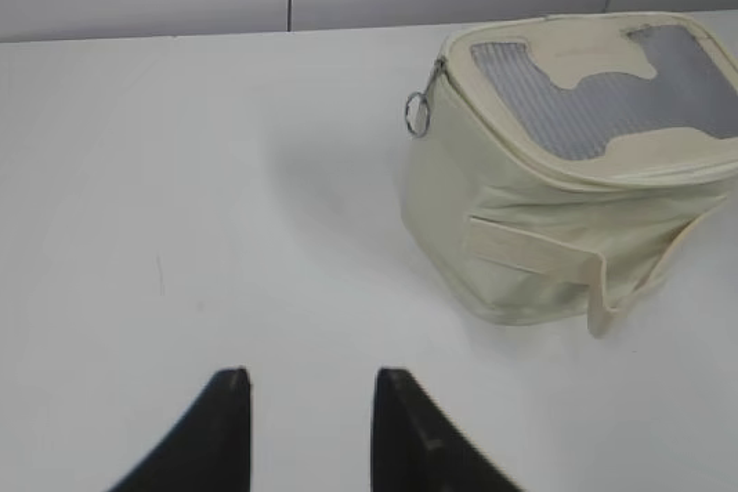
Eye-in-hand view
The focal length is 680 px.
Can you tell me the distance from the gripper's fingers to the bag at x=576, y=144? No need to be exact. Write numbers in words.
twenty-nine centimetres
